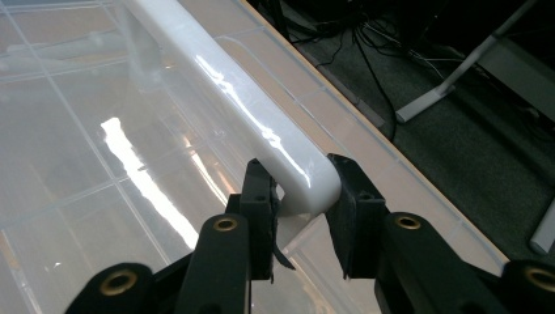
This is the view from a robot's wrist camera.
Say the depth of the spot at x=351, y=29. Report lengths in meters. 1.688 m
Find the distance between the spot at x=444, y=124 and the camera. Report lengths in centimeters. 146.0 cm
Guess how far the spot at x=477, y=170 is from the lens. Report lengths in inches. 52.9 in
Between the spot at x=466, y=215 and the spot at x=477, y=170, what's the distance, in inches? 10.7 in
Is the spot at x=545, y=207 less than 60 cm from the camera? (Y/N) N
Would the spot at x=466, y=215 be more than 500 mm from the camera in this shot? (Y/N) Y
